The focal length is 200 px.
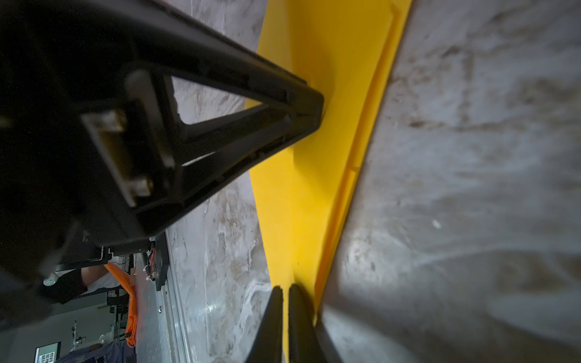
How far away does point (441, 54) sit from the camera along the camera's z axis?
0.189ft

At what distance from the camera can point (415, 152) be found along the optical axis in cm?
6.2

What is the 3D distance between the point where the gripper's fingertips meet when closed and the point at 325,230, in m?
0.04

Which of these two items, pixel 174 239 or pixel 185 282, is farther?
pixel 174 239

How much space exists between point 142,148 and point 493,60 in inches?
3.81

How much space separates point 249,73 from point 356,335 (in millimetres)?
92

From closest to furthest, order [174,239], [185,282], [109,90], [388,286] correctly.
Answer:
[109,90], [388,286], [185,282], [174,239]

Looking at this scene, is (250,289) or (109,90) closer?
(109,90)

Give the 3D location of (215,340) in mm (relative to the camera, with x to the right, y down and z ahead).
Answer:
(-59, 123, 167)

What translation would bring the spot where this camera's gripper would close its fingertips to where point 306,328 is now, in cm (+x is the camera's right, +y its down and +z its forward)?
(0.7, -0.4, -2.7)

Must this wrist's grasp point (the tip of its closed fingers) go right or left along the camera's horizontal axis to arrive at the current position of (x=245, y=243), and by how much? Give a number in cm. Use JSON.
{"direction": "left", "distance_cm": 2.7}

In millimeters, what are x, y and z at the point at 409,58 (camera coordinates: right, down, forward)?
(39, -36, 64)

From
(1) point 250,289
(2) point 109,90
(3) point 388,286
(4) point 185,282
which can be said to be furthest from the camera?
(4) point 185,282

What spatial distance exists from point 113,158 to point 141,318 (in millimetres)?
677

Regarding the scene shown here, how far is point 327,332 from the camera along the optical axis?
0.08m

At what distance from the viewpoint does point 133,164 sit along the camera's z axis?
0.06m

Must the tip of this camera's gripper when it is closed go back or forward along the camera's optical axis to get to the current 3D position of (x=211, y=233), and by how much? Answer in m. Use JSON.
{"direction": "forward", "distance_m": 0.091}

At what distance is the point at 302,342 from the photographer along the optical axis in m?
0.06

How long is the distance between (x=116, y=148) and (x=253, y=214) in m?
0.09

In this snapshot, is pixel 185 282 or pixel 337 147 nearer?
pixel 337 147

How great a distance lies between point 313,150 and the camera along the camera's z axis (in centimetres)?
9.0

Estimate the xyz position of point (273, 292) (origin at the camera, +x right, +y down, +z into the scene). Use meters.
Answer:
(-0.006, 0.045, 0.087)

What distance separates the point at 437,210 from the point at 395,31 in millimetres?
54

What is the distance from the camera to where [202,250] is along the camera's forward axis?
0.665ft

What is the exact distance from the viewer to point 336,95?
3.22 inches

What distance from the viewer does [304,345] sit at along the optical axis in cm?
6.1
